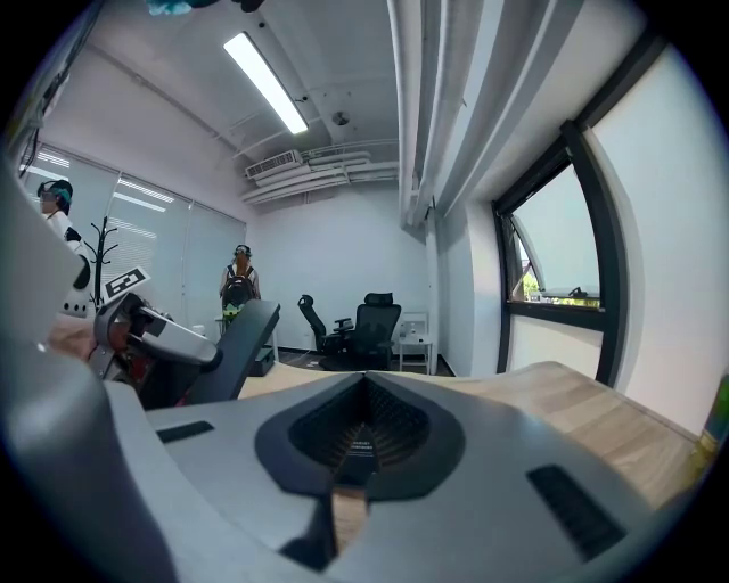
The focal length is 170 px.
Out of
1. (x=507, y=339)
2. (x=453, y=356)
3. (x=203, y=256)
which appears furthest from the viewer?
(x=203, y=256)

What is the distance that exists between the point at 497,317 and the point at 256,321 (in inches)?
60.62

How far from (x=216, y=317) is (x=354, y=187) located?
296.3 cm

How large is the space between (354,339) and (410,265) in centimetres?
128.1

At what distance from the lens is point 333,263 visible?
8.355 feet

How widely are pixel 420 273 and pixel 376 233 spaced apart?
0.86m

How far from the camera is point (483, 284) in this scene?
117.8cm

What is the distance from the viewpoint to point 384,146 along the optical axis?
2.07 metres

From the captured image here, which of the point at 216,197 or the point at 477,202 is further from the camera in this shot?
the point at 216,197

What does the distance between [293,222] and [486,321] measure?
298.7 centimetres

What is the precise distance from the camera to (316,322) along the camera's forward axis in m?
2.10

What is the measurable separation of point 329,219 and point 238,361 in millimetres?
2740

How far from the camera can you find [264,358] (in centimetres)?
57.2

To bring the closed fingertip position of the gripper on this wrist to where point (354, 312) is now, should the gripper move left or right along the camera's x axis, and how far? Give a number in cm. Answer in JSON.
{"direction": "left", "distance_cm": 10.8}

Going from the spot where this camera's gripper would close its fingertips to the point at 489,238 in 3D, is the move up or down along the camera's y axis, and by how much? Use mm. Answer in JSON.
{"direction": "up", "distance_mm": 464}

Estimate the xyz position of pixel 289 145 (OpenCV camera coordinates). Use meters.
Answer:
(-1.142, -2.271, 2.107)

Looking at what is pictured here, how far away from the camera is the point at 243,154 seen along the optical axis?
2.22m

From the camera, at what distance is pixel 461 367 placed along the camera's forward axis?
1.40 meters

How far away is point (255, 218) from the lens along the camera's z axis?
9.281 feet

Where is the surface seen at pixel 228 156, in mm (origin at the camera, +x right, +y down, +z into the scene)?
(-2218, -2201, 1968)

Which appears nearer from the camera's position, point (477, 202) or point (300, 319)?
point (477, 202)

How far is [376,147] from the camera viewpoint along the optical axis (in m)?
2.08

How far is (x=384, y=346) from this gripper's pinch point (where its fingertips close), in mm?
1187

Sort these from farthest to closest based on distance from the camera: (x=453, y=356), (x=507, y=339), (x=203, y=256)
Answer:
(x=203, y=256) → (x=453, y=356) → (x=507, y=339)

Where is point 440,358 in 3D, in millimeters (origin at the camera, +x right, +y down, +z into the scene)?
(1066, 944, 2157)

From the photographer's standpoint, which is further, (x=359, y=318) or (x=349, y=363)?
(x=359, y=318)

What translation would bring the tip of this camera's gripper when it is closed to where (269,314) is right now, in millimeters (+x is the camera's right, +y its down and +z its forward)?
(-104, -23, 83)
